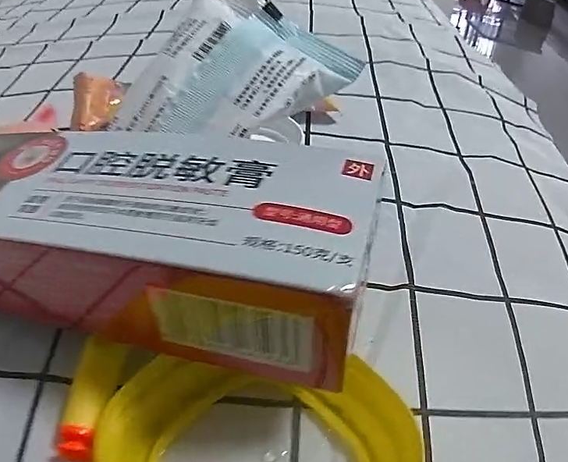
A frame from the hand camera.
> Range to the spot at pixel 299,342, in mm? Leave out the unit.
99
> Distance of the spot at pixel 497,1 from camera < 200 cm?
no
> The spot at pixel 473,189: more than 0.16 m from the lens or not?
yes
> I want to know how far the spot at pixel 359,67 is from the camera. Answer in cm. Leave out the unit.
18.9
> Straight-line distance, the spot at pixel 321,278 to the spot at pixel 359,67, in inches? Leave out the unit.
5.0
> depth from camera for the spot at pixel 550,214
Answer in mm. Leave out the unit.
207
